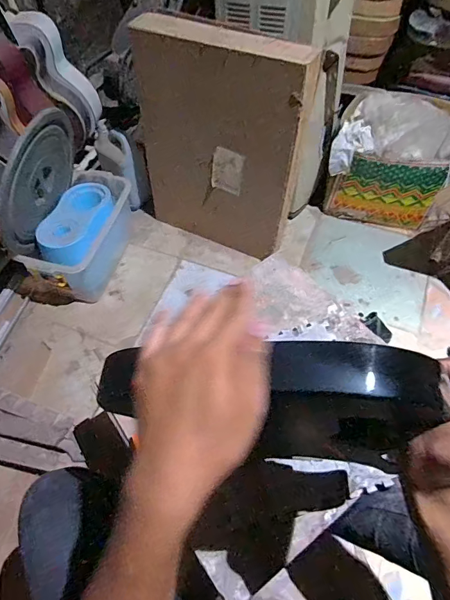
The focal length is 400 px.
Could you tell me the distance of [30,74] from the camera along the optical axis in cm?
125.5

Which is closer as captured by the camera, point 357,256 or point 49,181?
point 49,181

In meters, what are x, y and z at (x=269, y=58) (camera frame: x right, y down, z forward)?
(0.093, -0.544, 0.908)

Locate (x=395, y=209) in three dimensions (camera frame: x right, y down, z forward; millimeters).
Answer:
(566, -309, 1435)

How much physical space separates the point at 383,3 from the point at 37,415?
5.418ft

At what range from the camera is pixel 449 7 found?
1.284 metres

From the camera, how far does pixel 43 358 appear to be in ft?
3.926

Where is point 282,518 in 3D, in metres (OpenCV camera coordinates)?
(0.086, 0.350, 0.665)

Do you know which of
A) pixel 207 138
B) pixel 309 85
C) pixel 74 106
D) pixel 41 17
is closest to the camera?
pixel 309 85

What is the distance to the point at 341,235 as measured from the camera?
4.975 feet

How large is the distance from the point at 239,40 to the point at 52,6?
125.6 centimetres

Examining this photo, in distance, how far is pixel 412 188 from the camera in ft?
4.427

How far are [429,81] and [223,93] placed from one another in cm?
83.5

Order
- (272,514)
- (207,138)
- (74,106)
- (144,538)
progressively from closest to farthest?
(144,538)
(272,514)
(207,138)
(74,106)

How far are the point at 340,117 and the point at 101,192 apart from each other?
2.806ft

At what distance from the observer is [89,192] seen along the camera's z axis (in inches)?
51.48

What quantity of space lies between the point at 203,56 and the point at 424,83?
34.56 inches

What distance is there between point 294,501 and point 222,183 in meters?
0.897

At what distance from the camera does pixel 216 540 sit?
25.01 inches

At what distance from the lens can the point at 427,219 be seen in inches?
57.62

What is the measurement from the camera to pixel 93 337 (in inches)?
49.69

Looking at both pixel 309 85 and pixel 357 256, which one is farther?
pixel 357 256

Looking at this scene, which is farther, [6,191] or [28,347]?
[28,347]
